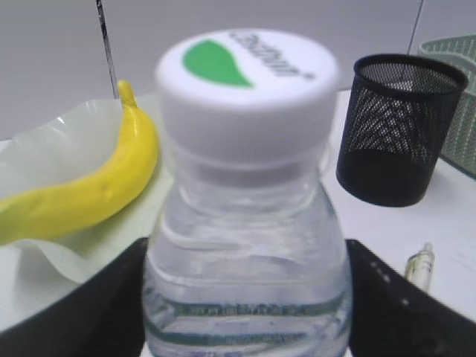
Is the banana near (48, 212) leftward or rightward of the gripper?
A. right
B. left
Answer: B.
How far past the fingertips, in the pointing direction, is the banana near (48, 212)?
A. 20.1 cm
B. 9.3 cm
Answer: B.
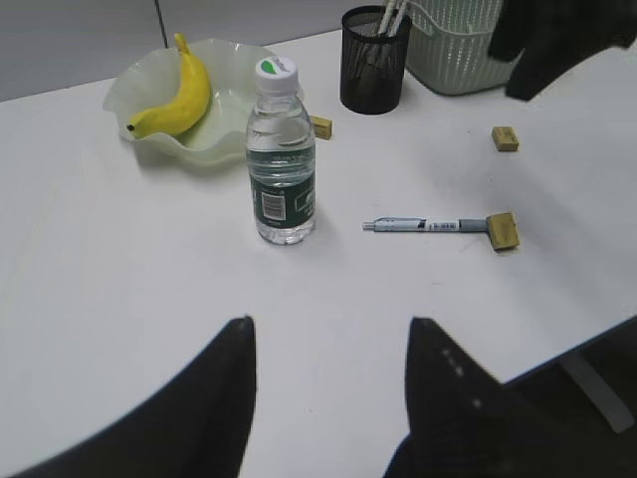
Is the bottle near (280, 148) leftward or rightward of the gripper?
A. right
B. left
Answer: B.
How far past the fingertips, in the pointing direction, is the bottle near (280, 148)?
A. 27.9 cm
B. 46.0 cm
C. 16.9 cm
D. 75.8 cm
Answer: A.
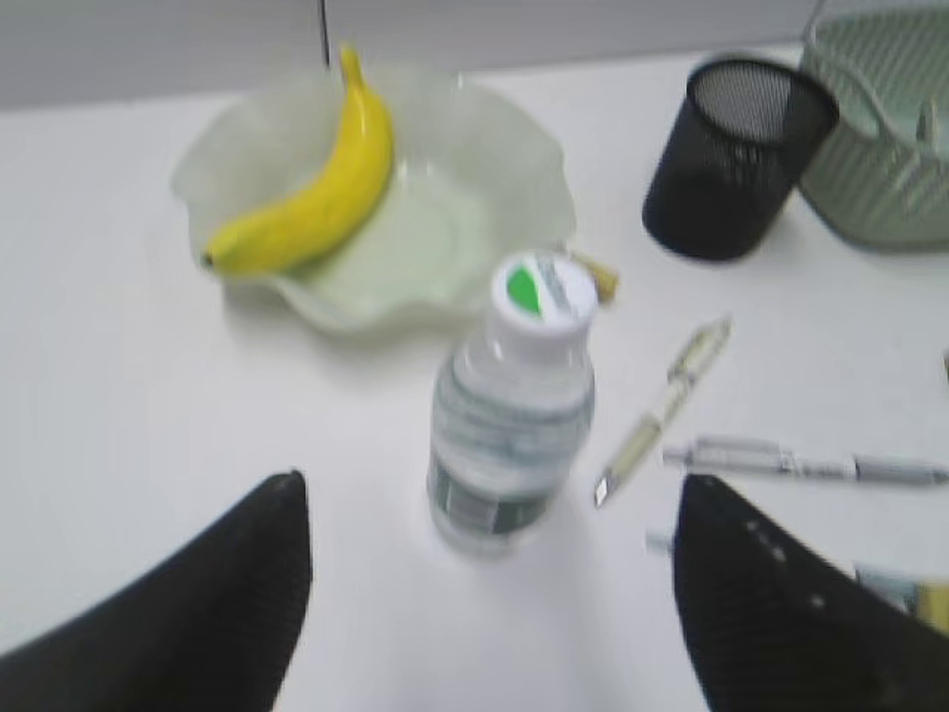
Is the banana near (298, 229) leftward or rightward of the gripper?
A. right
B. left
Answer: B.
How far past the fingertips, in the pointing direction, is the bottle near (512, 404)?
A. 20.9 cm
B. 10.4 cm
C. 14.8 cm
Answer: B.
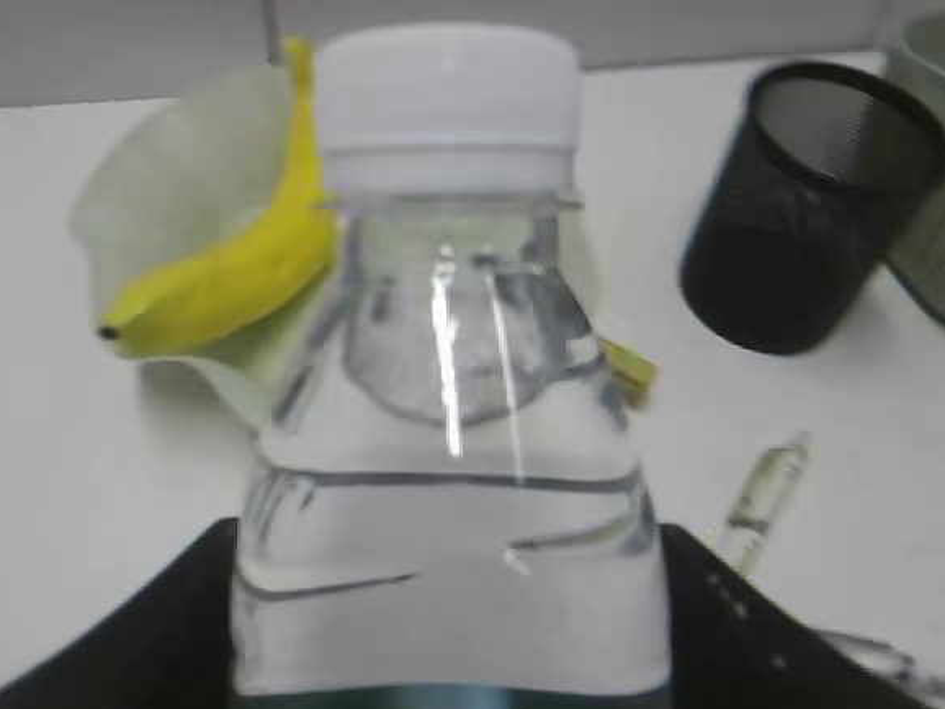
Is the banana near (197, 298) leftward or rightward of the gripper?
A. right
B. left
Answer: B.
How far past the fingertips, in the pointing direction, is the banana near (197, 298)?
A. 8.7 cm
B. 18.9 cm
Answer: B.
